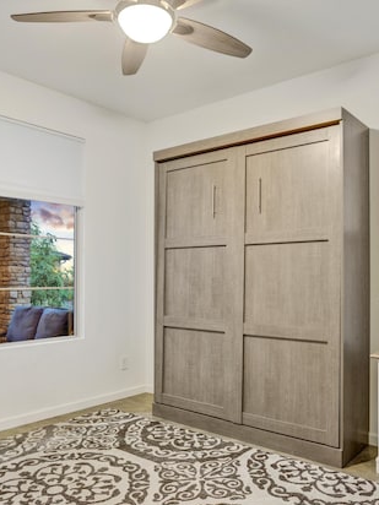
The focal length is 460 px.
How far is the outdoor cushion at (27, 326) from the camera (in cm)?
384.4
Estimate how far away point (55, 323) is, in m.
4.04
